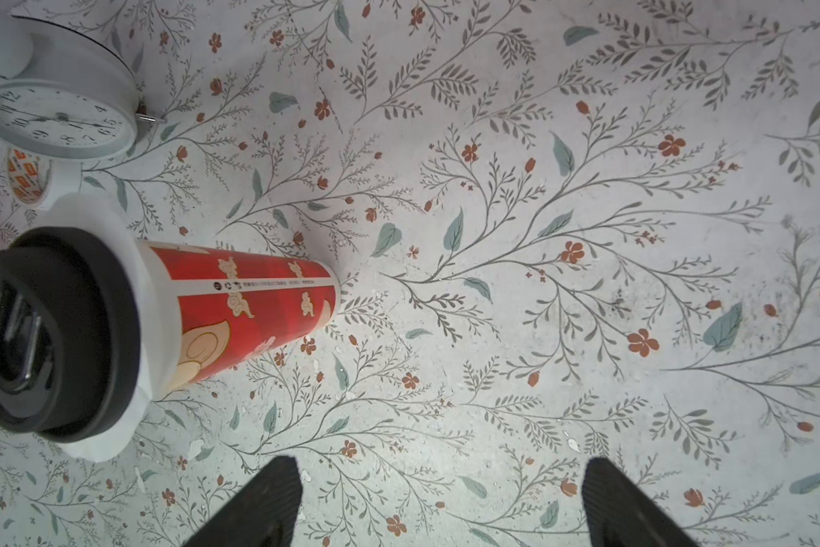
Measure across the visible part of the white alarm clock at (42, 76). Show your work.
Physical size: about 11.9 cm
Edge pixels: (34, 153), (49, 23)
Size in pixels = sqrt((49 - 34)^2 + (153 - 23)^2) = 131 px
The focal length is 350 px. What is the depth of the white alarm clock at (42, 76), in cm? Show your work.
Depth = focal length * physical size / size in pixels = 350 * 11.9 / 131 = 31.8 cm
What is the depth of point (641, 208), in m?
0.248
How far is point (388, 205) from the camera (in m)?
0.302
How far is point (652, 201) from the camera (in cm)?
24.6
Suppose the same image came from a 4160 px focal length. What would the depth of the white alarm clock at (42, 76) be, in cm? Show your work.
Depth = focal length * physical size / size in pixels = 4160 * 11.9 / 131 = 377.9 cm
